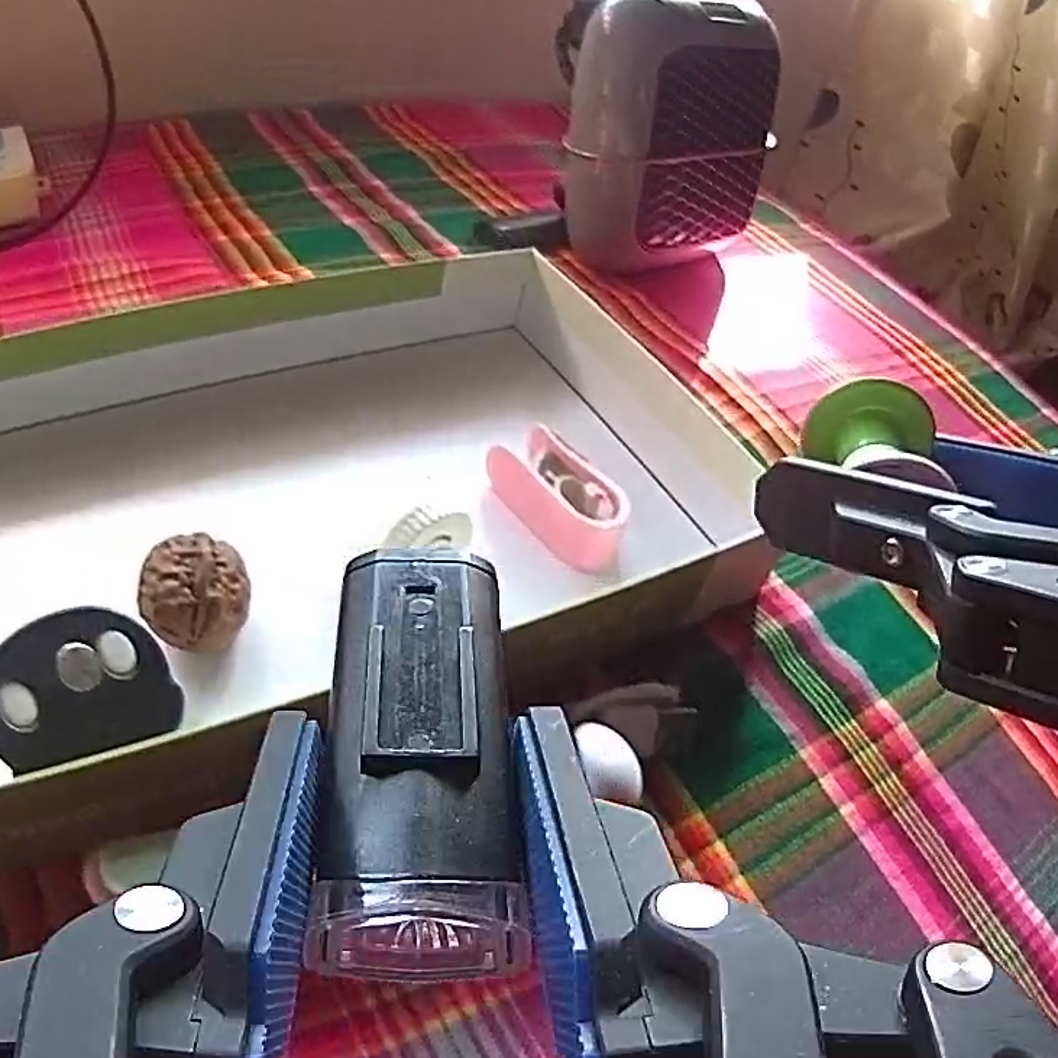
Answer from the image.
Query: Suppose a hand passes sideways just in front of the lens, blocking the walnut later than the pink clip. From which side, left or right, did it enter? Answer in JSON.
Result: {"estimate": "right"}
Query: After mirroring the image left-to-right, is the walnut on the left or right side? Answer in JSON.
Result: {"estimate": "right"}
